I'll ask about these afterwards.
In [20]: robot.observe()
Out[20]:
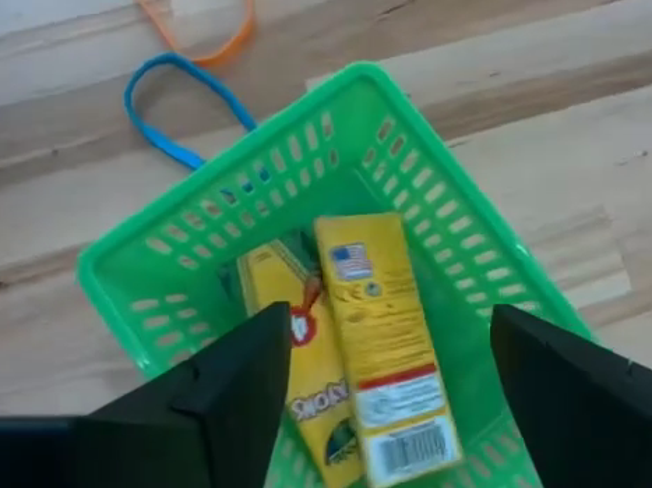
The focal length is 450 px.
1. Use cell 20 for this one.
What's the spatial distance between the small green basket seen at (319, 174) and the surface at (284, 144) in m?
0.037 m
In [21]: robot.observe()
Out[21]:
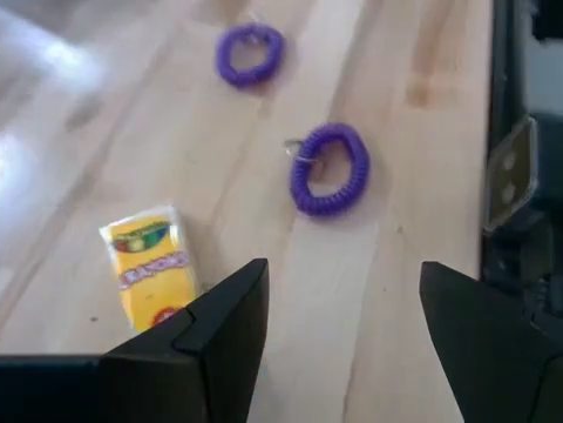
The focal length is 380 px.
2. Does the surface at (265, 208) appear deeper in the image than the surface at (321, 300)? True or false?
True
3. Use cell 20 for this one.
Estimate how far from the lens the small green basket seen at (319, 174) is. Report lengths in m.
0.184 m
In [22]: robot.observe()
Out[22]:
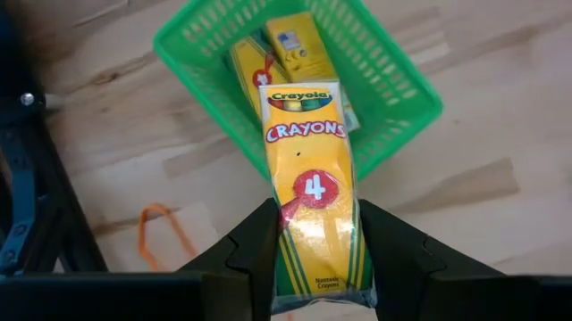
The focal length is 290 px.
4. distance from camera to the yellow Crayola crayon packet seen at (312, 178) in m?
0.097 m
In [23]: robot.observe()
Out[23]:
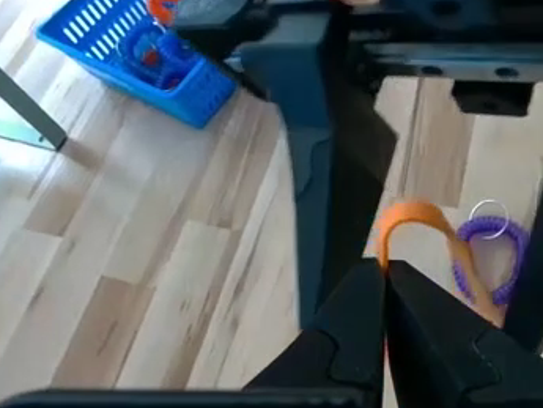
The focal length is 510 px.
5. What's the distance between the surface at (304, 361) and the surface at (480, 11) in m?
0.094 m
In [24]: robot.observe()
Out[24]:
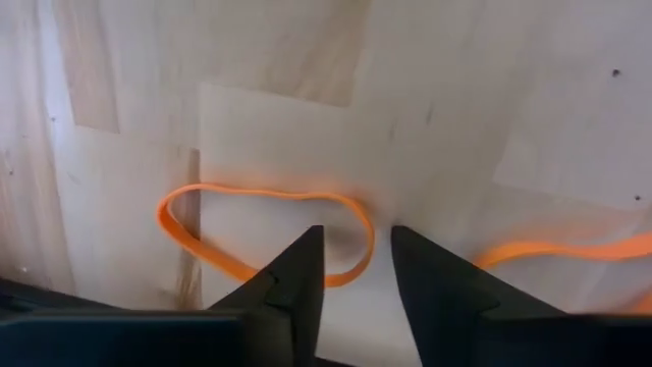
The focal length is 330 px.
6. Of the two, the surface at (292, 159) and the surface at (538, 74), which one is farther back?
The surface at (292, 159)
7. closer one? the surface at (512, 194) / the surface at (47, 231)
The surface at (512, 194)
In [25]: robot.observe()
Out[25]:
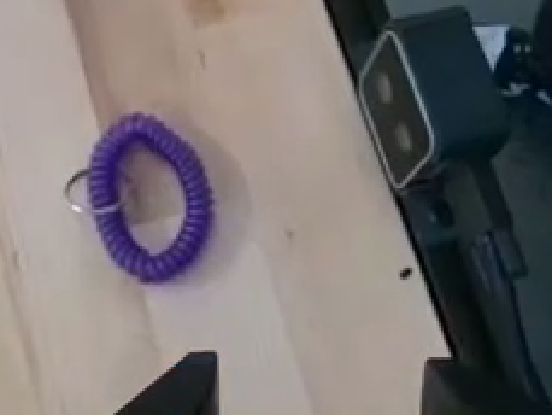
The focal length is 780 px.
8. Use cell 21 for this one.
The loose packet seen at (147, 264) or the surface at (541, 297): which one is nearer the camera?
The surface at (541, 297)
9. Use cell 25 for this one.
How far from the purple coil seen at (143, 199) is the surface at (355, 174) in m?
0.077 m
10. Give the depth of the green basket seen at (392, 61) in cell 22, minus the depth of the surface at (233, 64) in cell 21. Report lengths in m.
-0.088 m
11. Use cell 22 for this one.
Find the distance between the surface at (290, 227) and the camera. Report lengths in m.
0.089 m
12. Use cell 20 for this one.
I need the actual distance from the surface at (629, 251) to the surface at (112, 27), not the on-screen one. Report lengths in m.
0.251 m
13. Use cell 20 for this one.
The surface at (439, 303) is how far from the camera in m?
0.187 m
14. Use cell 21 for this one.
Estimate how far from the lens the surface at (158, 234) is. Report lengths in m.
0.187 m
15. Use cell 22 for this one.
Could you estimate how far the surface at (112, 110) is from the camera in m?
0.241 m
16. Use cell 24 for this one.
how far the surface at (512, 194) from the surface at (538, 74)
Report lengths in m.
0.029 m
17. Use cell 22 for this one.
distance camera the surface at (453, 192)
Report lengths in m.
0.237 m
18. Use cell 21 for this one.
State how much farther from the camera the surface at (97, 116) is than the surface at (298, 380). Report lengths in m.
0.090 m
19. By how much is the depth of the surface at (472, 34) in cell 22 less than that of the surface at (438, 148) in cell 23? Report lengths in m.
0.104 m
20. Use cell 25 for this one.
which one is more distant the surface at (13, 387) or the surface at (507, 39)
The surface at (507, 39)
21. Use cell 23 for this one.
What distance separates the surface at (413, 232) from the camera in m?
0.304 m
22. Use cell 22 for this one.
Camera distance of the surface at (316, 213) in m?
0.090 m
